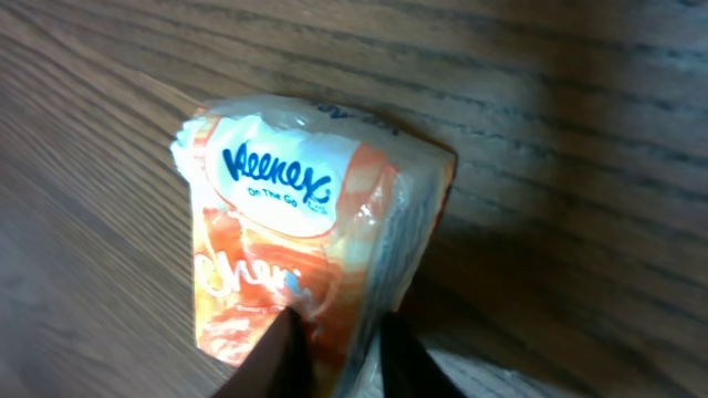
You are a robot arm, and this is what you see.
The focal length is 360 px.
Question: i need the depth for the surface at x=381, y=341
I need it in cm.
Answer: 8.4 cm from the camera.

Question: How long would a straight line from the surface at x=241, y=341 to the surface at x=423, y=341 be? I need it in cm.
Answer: Close to 4.8 cm.

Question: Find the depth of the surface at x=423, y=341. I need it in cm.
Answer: Approximately 9.6 cm.

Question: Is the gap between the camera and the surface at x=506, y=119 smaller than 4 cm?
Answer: no

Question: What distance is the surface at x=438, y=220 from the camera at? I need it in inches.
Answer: The camera is 3.3 in from the surface at x=438, y=220.

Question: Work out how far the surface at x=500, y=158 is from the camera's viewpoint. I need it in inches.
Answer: The surface at x=500, y=158 sits about 3.0 in away.

